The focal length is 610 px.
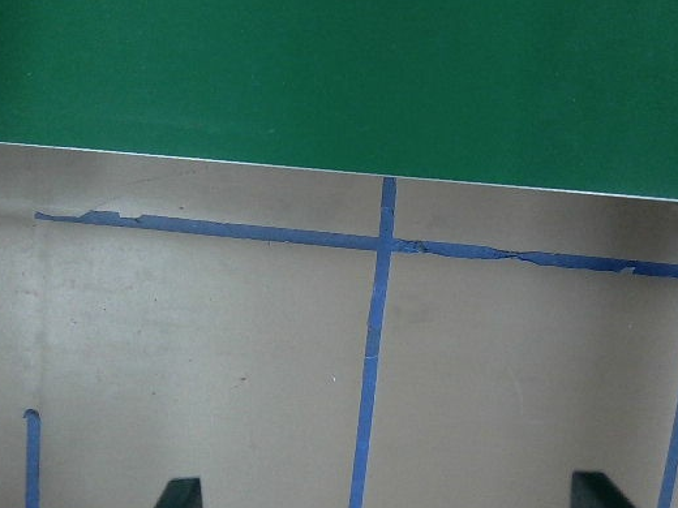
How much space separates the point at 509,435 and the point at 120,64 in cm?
37.0

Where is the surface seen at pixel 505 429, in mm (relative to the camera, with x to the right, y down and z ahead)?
(126, 133, 455)

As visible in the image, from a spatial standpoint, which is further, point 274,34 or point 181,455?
point 181,455

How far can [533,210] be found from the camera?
436mm

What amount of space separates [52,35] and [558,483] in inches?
18.23

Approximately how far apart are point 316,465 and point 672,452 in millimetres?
272

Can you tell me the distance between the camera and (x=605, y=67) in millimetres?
355

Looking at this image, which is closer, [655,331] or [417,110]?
[417,110]

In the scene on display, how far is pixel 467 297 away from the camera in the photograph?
0.443 m

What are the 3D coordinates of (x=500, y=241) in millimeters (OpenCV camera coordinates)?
(116, -9, 438)

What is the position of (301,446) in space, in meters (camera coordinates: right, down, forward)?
(-0.028, 0.146, 0.455)

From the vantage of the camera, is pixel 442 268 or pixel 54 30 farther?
pixel 442 268

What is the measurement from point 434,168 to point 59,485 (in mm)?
366

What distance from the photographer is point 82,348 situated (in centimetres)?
44.4

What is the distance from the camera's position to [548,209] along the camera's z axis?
1.429 feet

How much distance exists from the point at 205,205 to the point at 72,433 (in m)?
0.201

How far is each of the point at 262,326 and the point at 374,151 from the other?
16.2 centimetres

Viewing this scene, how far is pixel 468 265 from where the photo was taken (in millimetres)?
440

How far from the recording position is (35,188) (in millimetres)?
430

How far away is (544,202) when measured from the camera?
17.13 inches

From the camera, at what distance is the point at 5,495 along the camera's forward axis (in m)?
0.457
